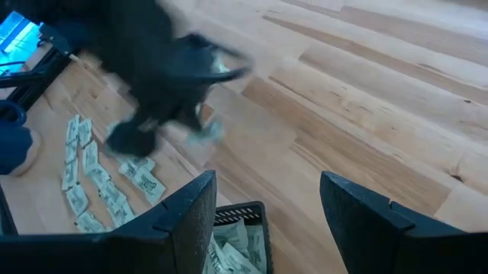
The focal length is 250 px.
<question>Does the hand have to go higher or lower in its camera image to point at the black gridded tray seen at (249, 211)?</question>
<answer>down</answer>
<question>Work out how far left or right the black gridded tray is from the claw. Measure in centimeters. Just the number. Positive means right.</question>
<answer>-1.0</answer>
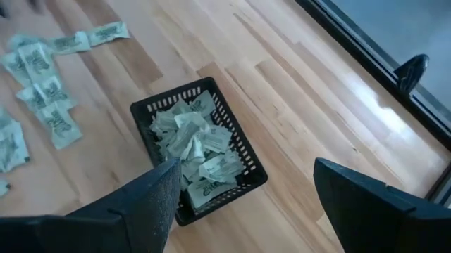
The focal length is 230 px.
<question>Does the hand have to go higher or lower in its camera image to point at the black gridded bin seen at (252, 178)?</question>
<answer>down</answer>
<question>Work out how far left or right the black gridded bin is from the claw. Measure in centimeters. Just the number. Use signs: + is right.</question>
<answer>+1.8</answer>
